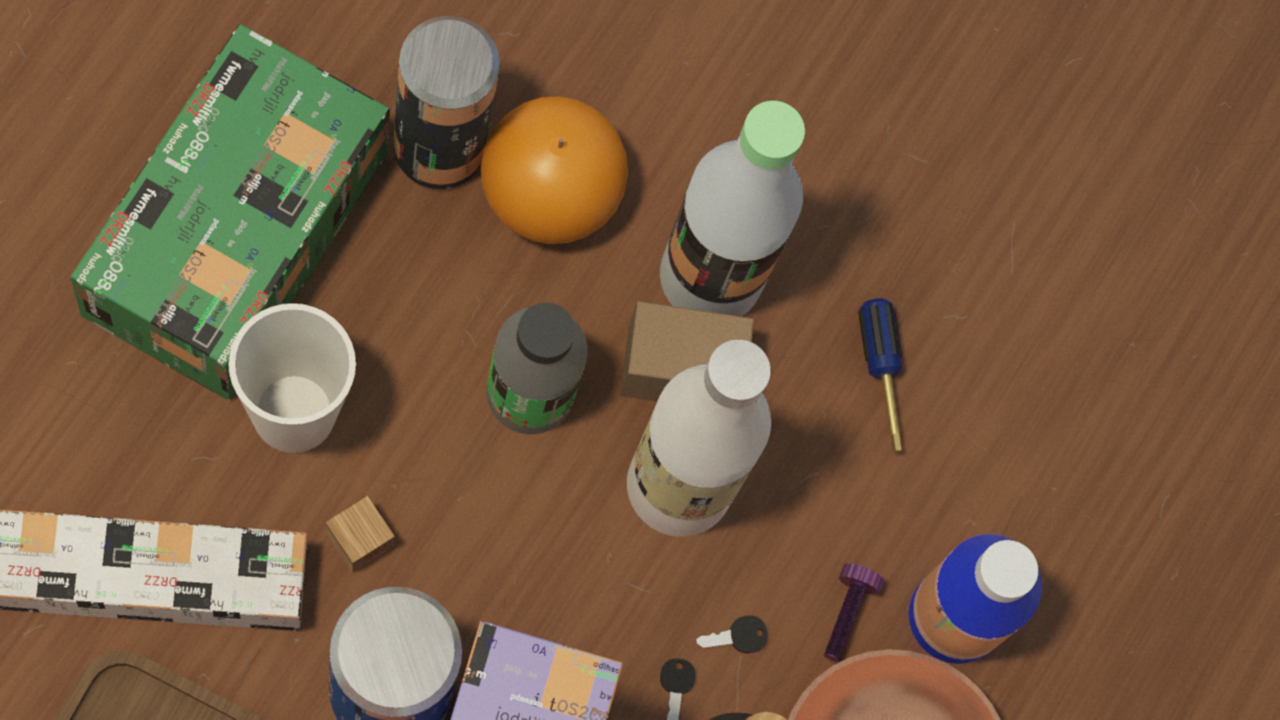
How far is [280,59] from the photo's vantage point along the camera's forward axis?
152.3 centimetres

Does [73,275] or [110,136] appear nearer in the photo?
[73,275]

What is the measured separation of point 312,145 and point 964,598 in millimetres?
428

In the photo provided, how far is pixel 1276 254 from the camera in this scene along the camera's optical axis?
1.634 metres

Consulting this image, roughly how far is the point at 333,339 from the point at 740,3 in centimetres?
34.4

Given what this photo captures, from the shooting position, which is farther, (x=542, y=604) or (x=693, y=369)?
(x=542, y=604)

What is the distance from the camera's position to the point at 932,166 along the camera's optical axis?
1.626m

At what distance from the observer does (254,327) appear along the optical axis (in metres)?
1.457

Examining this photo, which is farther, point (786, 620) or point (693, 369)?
point (786, 620)

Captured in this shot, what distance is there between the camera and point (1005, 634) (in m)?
1.465

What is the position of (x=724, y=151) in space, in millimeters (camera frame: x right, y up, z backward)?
(44, 108, -1435)

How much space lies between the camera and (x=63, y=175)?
5.137 ft

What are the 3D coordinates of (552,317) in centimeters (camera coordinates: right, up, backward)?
(-4.6, 2.2, -144.8)

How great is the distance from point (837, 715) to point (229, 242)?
41.9 cm

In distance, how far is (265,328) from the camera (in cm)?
146.9

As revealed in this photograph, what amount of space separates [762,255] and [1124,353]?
0.851ft

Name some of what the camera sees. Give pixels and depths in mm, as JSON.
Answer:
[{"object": "bottle", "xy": [702, 441], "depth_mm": 1392}, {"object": "box", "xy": [673, 344], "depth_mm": 1528}]

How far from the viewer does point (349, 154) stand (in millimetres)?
1512
